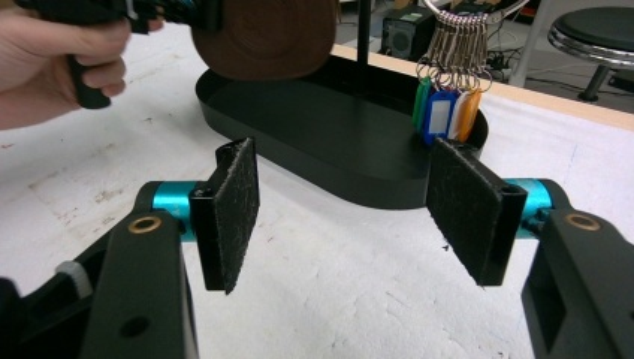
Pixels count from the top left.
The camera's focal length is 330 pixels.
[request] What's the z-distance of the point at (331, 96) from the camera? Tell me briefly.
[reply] The point at (331, 96) sits about 36.2 centimeters away.
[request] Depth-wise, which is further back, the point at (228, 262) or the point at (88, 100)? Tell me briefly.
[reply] The farther one is the point at (88, 100).
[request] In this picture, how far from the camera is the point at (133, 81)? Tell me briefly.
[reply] 42.5 centimeters.
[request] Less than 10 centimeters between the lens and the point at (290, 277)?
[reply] No.
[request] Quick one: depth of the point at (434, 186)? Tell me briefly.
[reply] Its depth is about 11.2 centimeters.
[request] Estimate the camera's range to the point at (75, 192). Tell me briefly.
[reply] Depth: 26.9 centimeters.
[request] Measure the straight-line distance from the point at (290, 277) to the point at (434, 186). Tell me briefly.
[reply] 11.9 centimeters or so.
